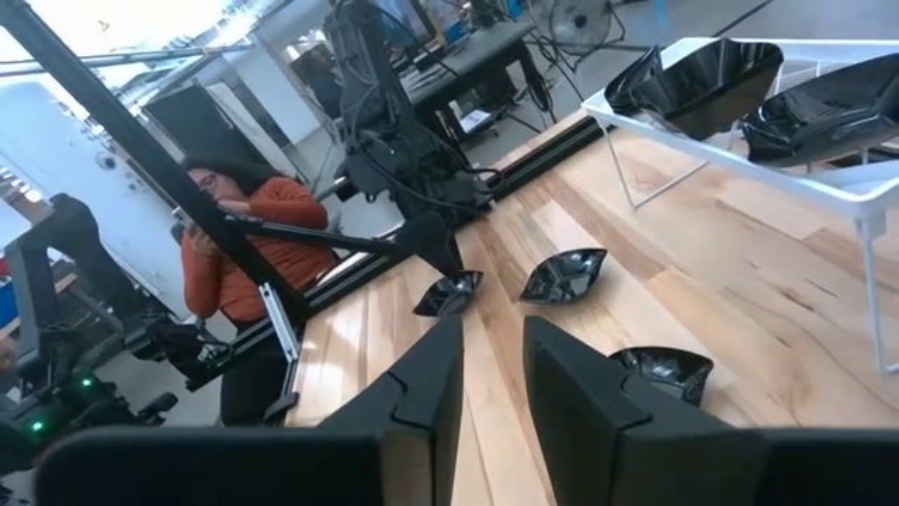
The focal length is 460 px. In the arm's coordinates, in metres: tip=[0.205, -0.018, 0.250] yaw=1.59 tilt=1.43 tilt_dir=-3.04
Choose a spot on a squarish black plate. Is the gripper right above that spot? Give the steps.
Squarish black plate: pixel (832, 117)
Where the gripper would land: below the picture
Gap right in the picture ≈ 0.184 m
Gap up in the picture ≈ 0.177 m
Picture right, in the arm's axes = (cos(yaw), sin(yaw)) = (cos(1.59), sin(1.59)) = (-0.019, 1.000)
Picture up, in the arm's axes = (-sin(yaw), cos(yaw)) = (-1.000, -0.019)
Move = gap right × picture right + gap up × picture up = 0.184 × (-0.019, 1.000) + 0.177 × (-1.000, -0.019) = (-0.180, 0.181) m
Target = tip + move = (0.205, -0.018) + (-0.180, 0.181) = (0.025, 0.163) m
Distance to move = √((-0.180)² + 0.181²) = 0.255 m
Lined up (within 0.02 m)? 0.255 ≥ 0.02, so no
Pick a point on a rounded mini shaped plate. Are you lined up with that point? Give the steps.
Rounded mini shaped plate: pixel (566, 273)
Where the gripper would land: below the picture
Gap right in the picture ≈ 0.003 m
Gap up in the picture ≈ 0.344 m
Picture right, in the arm's axes = (cos(yaw), sin(yaw)) = (cos(1.59), sin(1.59)) = (-0.019, 1.000)
Picture up, in the arm's axes = (-sin(yaw), cos(yaw)) = (-1.000, -0.019)
Move = gap right × picture right + gap up × picture up = 0.003 × (-0.019, 1.000) + 0.344 × (-1.000, -0.019) = (-0.344, -0.004) m
Target = tip + move = (0.205, -0.018) + (-0.344, -0.004) = (-0.139, -0.022) m
Distance to move = √((-0.344)² + (-0.004)²) = 0.344 m
Lined up (within 0.02 m)? 0.344 ≥ 0.02, so no
